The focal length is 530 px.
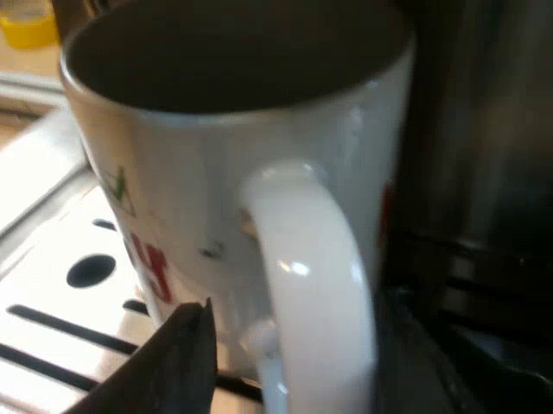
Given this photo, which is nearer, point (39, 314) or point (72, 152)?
point (39, 314)

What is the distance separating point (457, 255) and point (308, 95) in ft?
0.289

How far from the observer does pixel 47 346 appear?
18.5 centimetres

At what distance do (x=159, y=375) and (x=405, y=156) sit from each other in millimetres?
125

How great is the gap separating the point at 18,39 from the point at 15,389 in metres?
0.413

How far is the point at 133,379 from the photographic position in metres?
0.091

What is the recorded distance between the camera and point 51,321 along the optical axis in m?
0.193

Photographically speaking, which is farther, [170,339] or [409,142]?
[409,142]

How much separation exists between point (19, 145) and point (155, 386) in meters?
0.234

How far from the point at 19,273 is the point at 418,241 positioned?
0.160 meters

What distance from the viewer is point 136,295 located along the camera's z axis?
200 mm

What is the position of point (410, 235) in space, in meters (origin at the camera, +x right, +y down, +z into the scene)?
(0.052, 0.008, 0.218)

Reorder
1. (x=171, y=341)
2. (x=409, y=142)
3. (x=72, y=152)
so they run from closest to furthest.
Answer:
(x=171, y=341)
(x=409, y=142)
(x=72, y=152)

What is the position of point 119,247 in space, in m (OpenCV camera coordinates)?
(-0.068, 0.013, 0.220)

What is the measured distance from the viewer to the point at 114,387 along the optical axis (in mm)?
87

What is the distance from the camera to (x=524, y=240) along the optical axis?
19.7 cm

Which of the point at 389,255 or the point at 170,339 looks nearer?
the point at 170,339

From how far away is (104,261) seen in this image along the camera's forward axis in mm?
214

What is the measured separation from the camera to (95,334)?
7.42 inches

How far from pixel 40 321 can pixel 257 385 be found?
3.32 inches

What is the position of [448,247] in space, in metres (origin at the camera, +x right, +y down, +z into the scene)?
(0.066, 0.012, 0.214)

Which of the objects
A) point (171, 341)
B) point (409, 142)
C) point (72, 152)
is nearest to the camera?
point (171, 341)

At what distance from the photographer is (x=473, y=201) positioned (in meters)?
0.194
